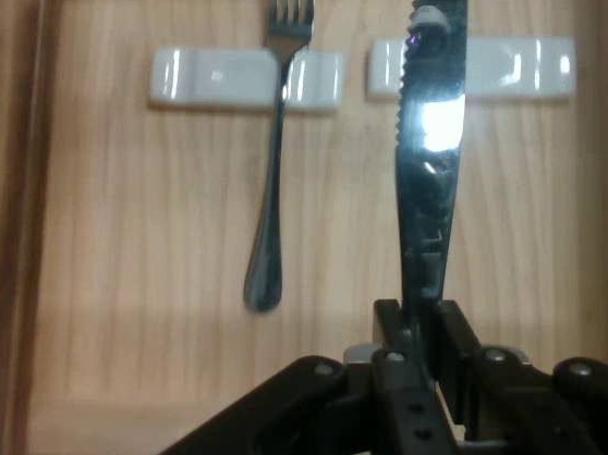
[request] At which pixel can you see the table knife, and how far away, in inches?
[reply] <432, 143>, 6.7 inches
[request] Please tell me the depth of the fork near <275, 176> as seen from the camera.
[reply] About 15.4 inches from the camera.
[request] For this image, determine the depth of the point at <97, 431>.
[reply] The point at <97, 431> sits about 14.8 inches away.
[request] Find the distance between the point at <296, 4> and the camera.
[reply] That's 15.8 inches.
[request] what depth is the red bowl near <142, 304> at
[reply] I can't see the red bowl here.
